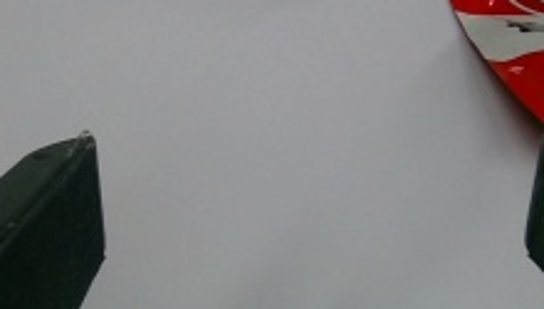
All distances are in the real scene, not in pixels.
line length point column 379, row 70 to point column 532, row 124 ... 7.8 cm
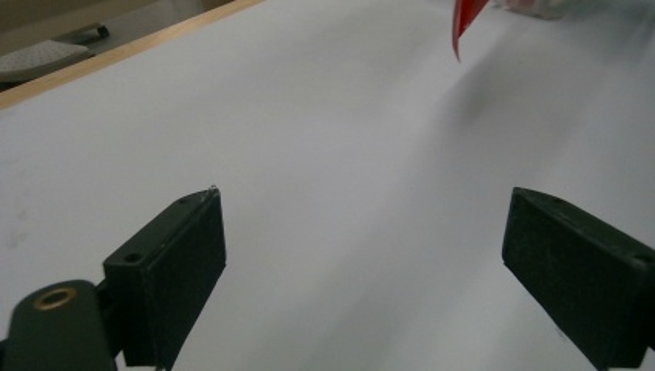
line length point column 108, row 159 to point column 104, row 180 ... 2.2 cm
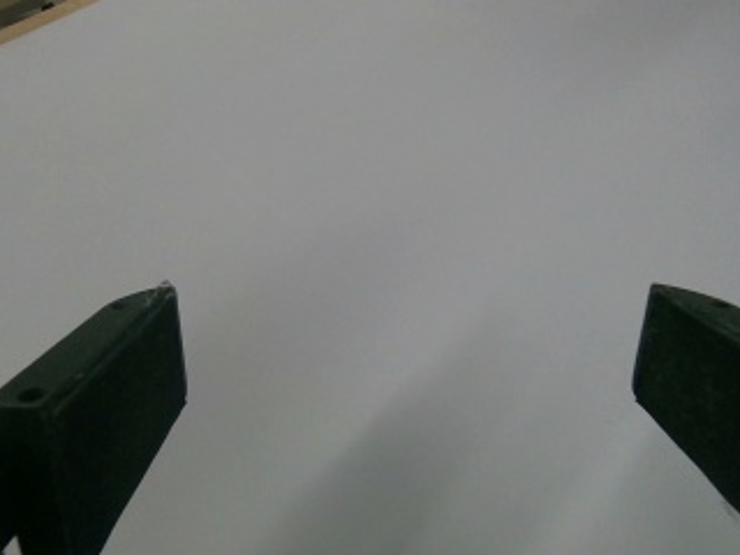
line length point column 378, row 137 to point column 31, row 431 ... 20.2 cm
